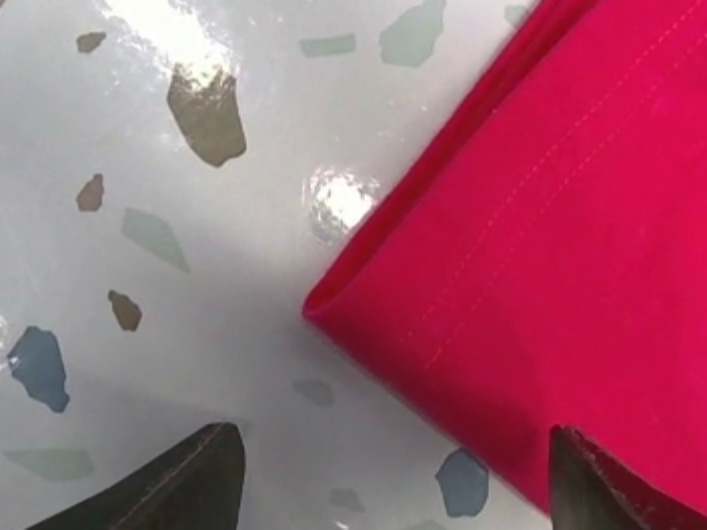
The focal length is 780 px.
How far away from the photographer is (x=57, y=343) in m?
0.145

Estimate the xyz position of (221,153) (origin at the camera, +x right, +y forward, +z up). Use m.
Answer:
(-0.024, 0.149, 0.020)

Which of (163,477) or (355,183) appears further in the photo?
(355,183)

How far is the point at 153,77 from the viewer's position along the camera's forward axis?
146 mm

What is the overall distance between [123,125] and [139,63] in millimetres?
11

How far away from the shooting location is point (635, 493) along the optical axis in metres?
0.104

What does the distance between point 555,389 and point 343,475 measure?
4.9cm

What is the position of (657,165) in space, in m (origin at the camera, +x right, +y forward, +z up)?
(0.067, 0.166, 0.022)

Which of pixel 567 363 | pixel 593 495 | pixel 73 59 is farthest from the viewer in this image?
pixel 567 363

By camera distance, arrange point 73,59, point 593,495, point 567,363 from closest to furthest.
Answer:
point 593,495 → point 73,59 → point 567,363

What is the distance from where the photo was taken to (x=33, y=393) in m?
0.145

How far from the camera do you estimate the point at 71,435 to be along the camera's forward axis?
0.147 metres

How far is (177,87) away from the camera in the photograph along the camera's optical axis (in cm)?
14.7

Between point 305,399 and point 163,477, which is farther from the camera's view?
point 305,399

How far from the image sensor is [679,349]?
0.171 meters

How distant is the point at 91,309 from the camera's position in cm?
14.6

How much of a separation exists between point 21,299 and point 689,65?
142mm

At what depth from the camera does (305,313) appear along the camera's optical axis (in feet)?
0.505

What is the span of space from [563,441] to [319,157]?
0.070 metres

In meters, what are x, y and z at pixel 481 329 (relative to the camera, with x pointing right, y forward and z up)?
(0.027, 0.161, -0.013)

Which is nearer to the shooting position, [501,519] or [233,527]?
[233,527]

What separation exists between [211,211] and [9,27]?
45mm

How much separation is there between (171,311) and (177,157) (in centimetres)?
2.8
